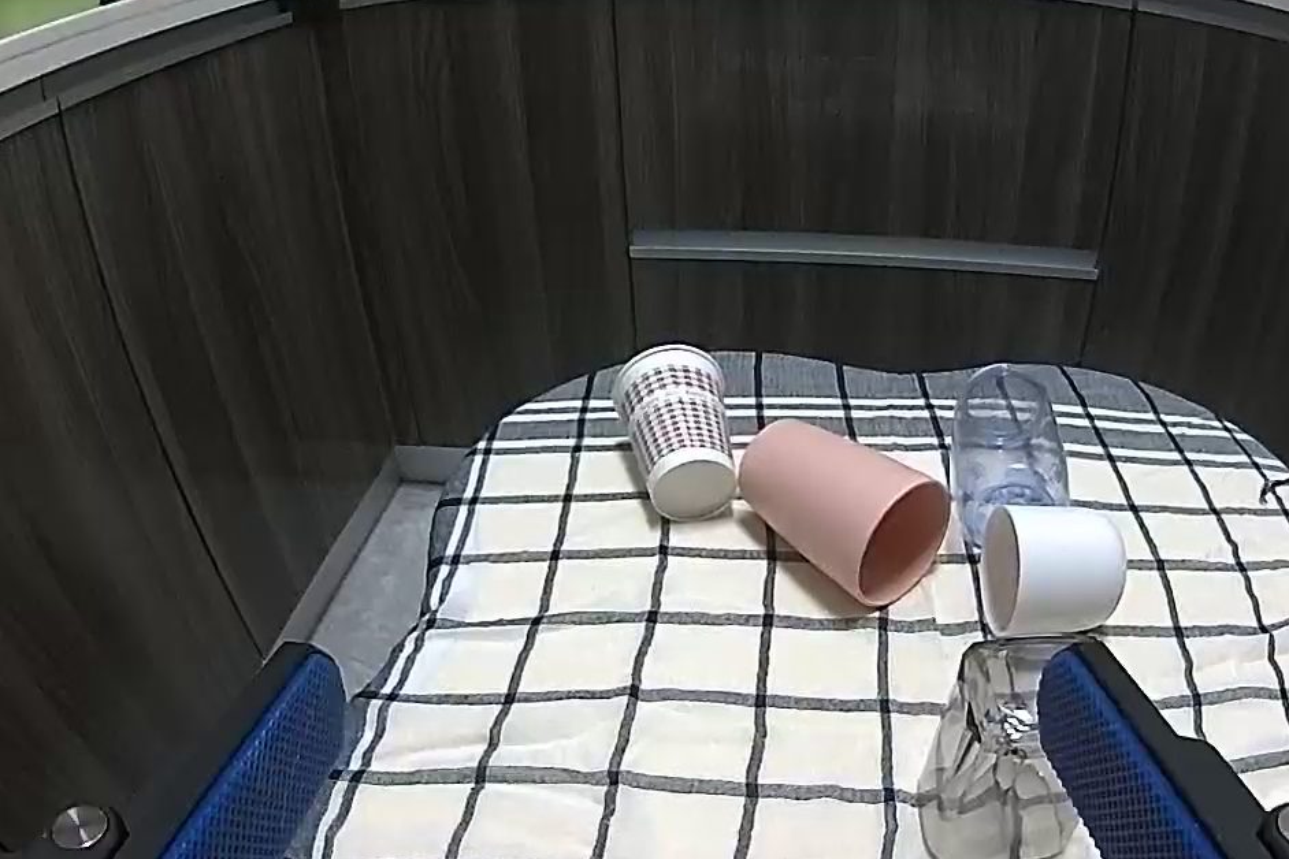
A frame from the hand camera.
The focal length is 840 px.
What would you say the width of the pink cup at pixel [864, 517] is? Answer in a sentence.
From the image, the width of the pink cup at pixel [864, 517] is estimated at 2.7 inches.
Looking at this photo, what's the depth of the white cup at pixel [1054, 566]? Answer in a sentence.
In camera coordinates, the white cup at pixel [1054, 566] has a depth of 15.0 inches.
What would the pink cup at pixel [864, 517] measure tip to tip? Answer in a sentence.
Physically, the pink cup at pixel [864, 517] is about 4.8 inches in length.
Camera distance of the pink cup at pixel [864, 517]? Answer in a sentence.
The camera sees the pink cup at pixel [864, 517] at a depth of 16.2 inches.
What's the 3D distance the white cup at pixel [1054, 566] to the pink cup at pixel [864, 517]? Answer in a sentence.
A string stretched from the white cup at pixel [1054, 566] to the pink cup at pixel [864, 517] would measure 3.9 inches.
